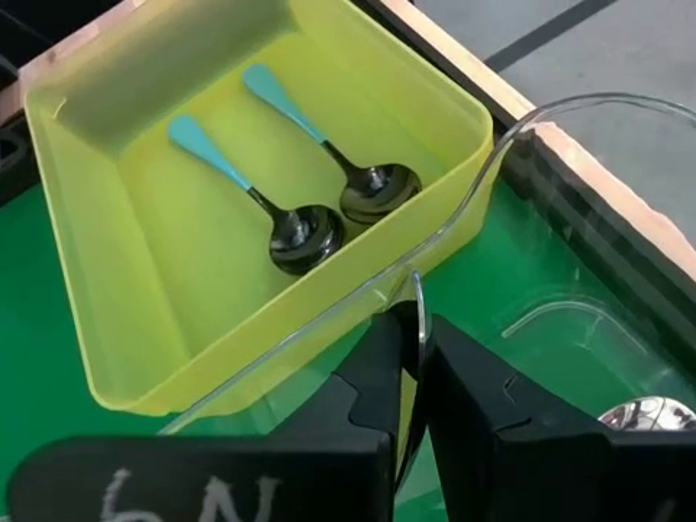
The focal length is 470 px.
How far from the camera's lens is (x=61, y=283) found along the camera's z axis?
1.036ft

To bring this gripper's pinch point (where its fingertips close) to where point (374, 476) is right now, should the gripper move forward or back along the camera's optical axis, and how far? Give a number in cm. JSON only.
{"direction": "back", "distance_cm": 7.4}

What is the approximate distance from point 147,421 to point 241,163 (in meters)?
0.161

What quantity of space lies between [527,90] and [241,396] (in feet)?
4.263

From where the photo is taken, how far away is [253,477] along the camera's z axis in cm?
3.4

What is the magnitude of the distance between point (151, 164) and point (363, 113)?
0.513 ft

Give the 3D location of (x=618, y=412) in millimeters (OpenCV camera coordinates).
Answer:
(95, 53, 160)

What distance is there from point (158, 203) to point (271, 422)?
173 mm

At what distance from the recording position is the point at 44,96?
12.18 inches

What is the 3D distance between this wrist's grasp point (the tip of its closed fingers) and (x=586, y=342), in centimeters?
11.8

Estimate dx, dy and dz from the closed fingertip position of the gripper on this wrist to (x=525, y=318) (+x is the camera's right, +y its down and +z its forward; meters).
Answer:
(0.062, 0.008, 0.095)

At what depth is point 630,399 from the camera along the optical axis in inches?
6.95

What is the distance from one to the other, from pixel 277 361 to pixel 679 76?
1376 millimetres

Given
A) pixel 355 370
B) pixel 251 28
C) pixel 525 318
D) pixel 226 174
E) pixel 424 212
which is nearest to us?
pixel 355 370

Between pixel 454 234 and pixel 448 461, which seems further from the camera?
pixel 454 234

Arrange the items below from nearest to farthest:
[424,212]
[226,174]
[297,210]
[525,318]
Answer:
[424,212]
[525,318]
[297,210]
[226,174]

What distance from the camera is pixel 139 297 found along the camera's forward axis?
25.6 cm

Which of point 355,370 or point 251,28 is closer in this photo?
point 355,370

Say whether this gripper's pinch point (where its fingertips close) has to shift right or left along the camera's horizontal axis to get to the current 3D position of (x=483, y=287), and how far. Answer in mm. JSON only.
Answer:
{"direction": "right", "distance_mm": 47}

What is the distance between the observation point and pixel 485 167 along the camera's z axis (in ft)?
0.599

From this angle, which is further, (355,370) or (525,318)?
(525,318)

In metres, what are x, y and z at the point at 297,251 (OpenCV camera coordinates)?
(-0.025, -0.005, 0.240)

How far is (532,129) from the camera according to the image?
225mm

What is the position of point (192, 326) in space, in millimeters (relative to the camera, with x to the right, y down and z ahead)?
(-85, 36, 263)

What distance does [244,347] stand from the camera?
0.182 m

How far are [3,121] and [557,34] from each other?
1394 millimetres

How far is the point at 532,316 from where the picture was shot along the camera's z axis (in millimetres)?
203
